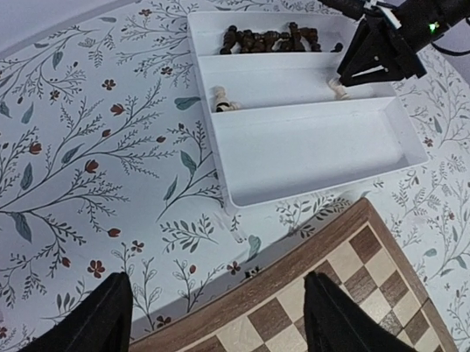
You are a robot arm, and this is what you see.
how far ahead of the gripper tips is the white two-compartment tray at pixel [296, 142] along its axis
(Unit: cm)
~24 centimetres
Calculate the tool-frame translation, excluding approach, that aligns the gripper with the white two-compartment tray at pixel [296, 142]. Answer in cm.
Right by 9 centimetres and down by 6 centimetres
